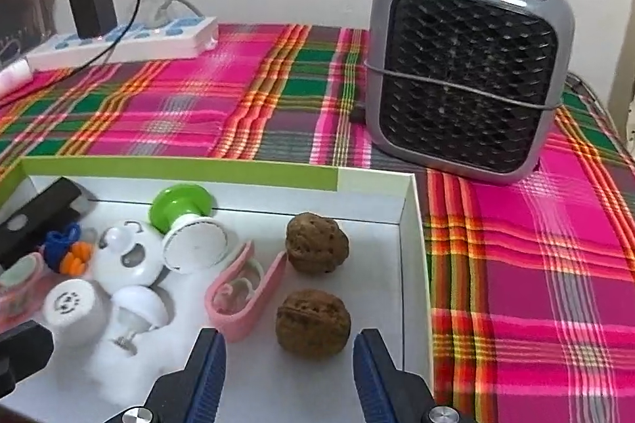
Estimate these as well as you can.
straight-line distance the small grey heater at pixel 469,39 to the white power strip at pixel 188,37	29.8 cm.
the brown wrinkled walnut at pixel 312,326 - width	2.9 cm.
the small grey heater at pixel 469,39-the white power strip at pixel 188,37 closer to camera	The small grey heater.
